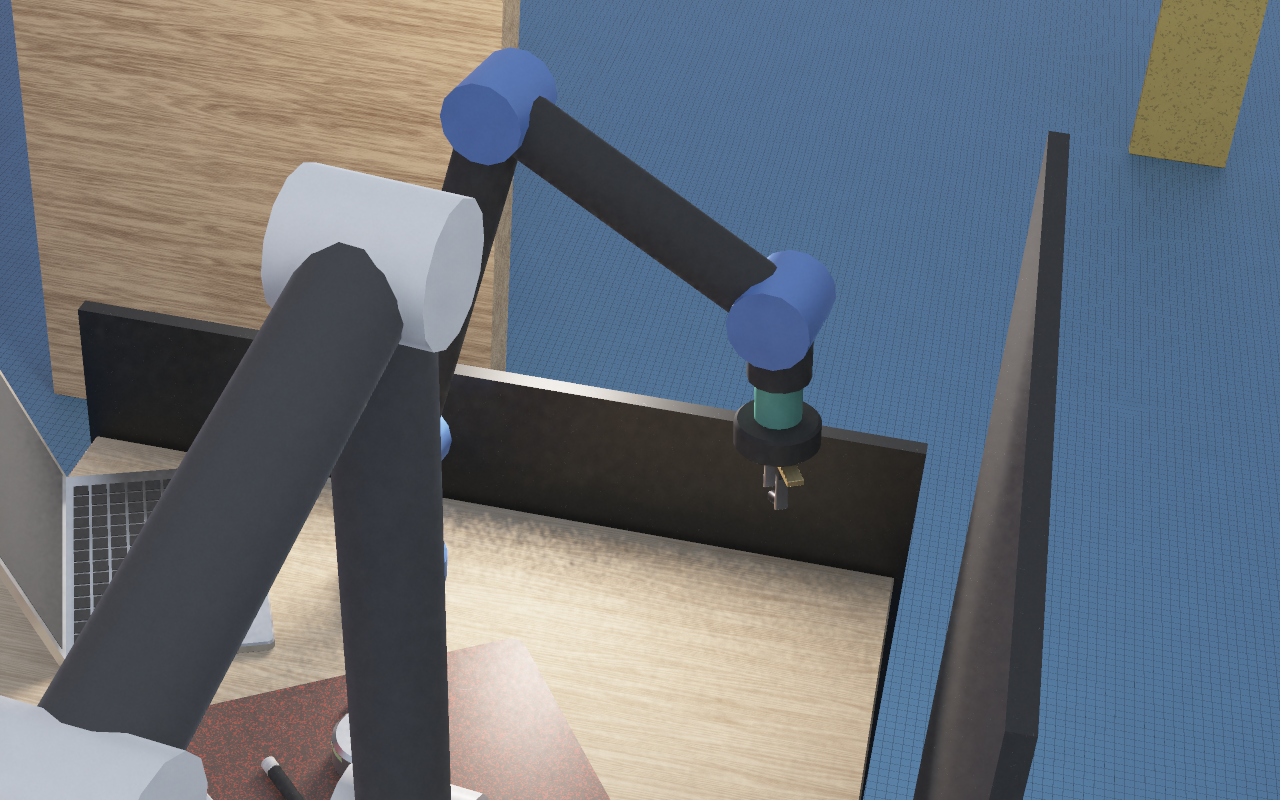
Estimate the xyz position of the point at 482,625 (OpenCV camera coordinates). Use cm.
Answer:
(-16.2, 23.2, 211.8)

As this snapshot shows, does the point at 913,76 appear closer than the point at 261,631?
No

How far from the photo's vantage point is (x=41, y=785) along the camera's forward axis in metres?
1.00

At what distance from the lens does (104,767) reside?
39.70 inches

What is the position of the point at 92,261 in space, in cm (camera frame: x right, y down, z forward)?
(-95.7, -24.2, 359.7)

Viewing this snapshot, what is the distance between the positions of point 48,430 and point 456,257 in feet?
8.40

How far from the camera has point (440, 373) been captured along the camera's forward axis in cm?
198.6

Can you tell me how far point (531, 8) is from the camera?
5.35m

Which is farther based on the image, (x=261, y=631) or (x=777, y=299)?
(x=261, y=631)

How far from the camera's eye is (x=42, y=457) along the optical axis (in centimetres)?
219.2

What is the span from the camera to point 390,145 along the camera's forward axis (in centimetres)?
335.1

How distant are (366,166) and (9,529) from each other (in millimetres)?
1489

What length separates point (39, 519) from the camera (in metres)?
2.10

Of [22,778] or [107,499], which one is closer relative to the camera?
[22,778]

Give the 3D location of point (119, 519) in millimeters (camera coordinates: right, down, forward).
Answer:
(-556, 128, 2198)

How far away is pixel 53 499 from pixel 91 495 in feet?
0.20

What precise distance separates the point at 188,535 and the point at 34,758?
160 millimetres

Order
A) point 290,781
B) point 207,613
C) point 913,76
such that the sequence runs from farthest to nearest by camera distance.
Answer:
point 913,76 > point 290,781 > point 207,613

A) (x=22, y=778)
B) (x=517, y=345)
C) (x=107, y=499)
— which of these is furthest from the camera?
(x=517, y=345)

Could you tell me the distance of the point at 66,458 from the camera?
362.5 cm

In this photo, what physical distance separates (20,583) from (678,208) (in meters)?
0.73

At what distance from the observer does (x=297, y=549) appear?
7.212ft

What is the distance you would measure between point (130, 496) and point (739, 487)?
2.165 ft
